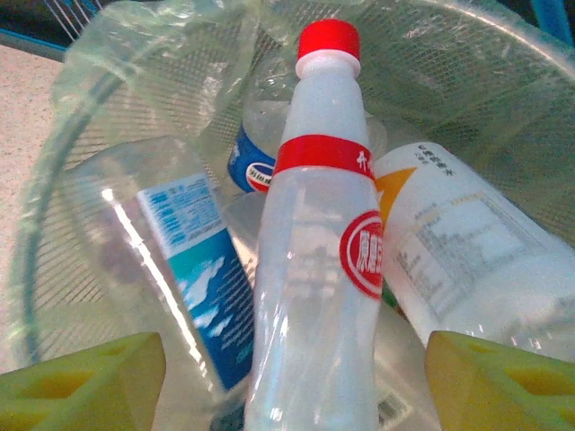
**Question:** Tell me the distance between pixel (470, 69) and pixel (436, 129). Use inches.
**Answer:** It's about 2.2 in.

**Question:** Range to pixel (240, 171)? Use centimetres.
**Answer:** Looks like 23.4 cm.

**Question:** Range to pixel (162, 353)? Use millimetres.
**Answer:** Close to 92 mm.

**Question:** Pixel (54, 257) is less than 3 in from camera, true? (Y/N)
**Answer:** N

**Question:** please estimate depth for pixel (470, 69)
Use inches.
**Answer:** 8.0 in or so.

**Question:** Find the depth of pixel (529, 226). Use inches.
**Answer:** Somewhere near 5.4 in.

